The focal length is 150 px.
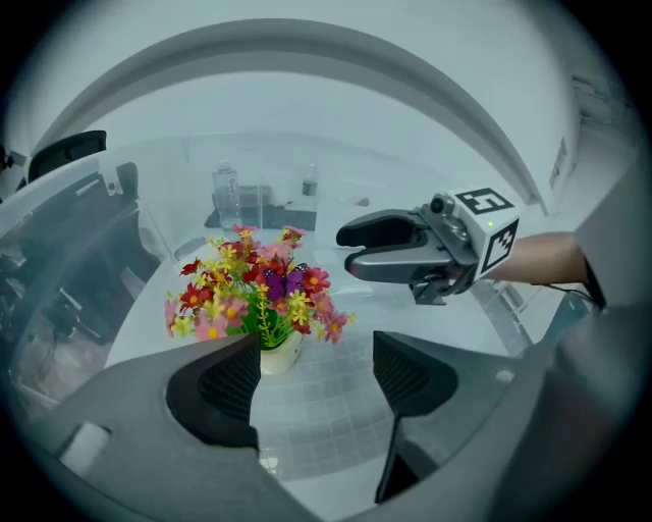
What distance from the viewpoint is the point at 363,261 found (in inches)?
5.00

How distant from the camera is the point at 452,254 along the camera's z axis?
4.82 inches

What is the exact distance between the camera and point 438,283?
0.155 metres

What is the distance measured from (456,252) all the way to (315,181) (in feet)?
2.180

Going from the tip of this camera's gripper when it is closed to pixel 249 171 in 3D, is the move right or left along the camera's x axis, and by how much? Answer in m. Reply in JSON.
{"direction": "left", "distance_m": 0.351}

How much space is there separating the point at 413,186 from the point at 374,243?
787 mm

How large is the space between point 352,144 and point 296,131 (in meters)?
0.252

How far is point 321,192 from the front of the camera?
72.1cm

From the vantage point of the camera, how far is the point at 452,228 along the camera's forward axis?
0.132 metres

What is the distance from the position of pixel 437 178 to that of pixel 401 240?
878 mm

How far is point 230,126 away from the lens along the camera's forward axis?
1.573 ft

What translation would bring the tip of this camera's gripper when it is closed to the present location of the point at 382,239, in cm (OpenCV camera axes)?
(7.2, -7.9, 8.8)

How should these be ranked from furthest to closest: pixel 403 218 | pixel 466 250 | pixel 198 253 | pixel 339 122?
pixel 339 122 > pixel 198 253 > pixel 403 218 > pixel 466 250

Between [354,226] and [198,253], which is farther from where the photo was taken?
[198,253]

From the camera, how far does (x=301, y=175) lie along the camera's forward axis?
2.169ft

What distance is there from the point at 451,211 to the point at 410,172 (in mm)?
745

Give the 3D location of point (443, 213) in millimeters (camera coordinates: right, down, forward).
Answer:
(139, -51, 147)

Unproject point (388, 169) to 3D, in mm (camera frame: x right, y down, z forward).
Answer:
(330, -444, 678)

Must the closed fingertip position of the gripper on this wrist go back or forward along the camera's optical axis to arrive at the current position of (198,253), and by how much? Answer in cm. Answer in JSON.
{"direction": "forward", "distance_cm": 23.4}

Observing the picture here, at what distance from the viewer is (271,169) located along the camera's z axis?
2.065 ft

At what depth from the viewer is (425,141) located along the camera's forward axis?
58.2cm

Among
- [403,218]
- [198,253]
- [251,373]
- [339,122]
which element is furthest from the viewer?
[339,122]

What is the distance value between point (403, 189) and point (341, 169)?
368 millimetres

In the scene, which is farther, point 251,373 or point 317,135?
point 317,135

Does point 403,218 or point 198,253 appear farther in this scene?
point 198,253

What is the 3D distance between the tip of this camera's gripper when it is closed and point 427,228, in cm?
15.9

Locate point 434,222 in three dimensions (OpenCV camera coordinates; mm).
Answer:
(133, -42, 158)
